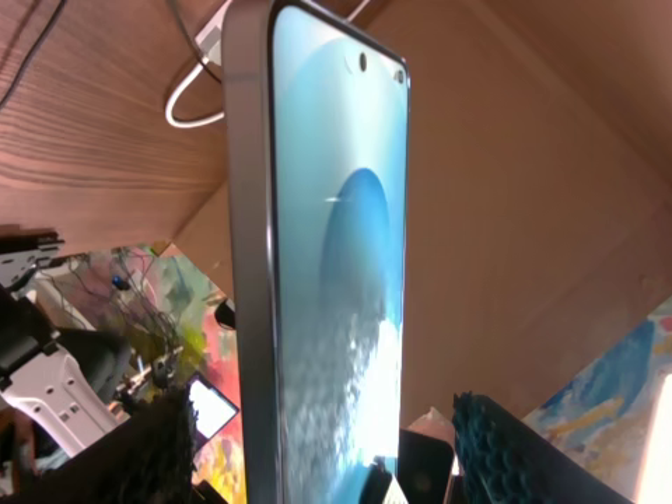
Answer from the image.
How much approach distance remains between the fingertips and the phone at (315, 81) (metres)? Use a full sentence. The forward offset of the phone at (315, 81) from the gripper's fingertips along the gripper's pointing direction is 0.009 m.
